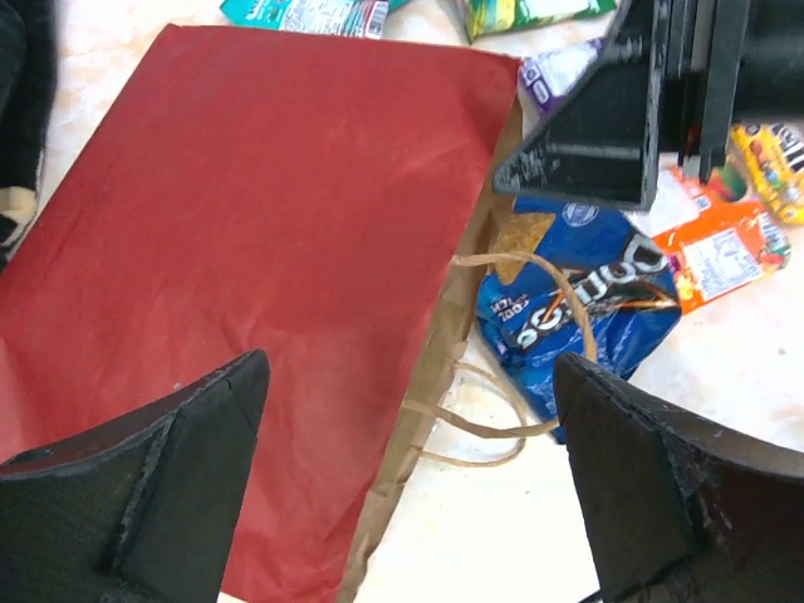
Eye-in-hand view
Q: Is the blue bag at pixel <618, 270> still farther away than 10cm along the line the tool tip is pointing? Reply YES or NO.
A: YES.
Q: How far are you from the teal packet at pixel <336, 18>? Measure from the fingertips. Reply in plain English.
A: Measured at the fingertips, my distance to the teal packet at pixel <336, 18> is 43.1cm.
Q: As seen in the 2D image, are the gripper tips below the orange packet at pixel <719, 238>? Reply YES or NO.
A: YES.
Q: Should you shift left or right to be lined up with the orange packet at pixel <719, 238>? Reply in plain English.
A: For alignment with the orange packet at pixel <719, 238>, the direction of travel is right.
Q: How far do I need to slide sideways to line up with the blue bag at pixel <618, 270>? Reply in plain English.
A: Compared with the fingertips, the blue bag at pixel <618, 270> sits off to the side by 14.9cm to the right.
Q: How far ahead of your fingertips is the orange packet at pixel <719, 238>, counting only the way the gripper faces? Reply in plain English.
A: The axial distance from the jaws to the orange packet at pixel <719, 238> is 24.0cm.
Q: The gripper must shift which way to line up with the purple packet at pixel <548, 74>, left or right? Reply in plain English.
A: From the hand's current position, the purple packet at pixel <548, 74> is to the right.
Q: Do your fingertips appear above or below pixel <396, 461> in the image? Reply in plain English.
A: In the image, the fingertips are above pixel <396, 461>.
